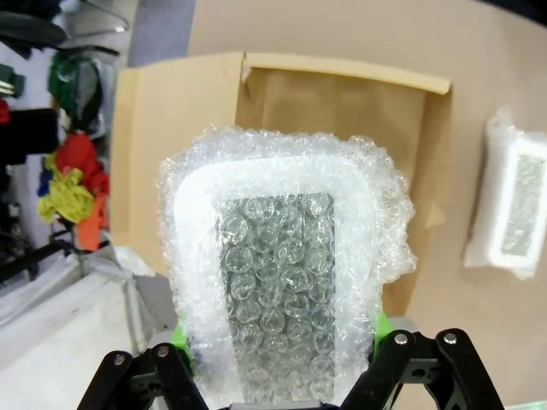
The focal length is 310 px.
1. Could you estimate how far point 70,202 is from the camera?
1.207 meters
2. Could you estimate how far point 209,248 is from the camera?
0.100 meters
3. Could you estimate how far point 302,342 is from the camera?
0.107 meters
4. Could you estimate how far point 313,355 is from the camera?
0.109 meters
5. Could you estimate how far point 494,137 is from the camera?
0.267 meters
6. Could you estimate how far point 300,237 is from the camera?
0.099 meters
